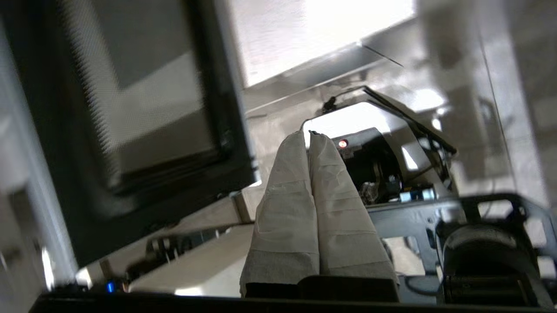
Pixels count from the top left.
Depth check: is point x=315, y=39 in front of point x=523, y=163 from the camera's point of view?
yes
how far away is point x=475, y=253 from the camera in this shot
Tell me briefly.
Along the camera's viewing axis, point x=475, y=253 is 0.310 m out.
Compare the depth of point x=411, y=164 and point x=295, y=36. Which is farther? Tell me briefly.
For point x=411, y=164 versus point x=295, y=36, the deeper object is point x=411, y=164.
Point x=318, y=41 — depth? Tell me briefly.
Point x=318, y=41 is at a depth of 0.356 m.
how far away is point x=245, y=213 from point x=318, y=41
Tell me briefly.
The real-world distance between point x=318, y=41 and point x=245, y=213 is approximately 1.232 m.
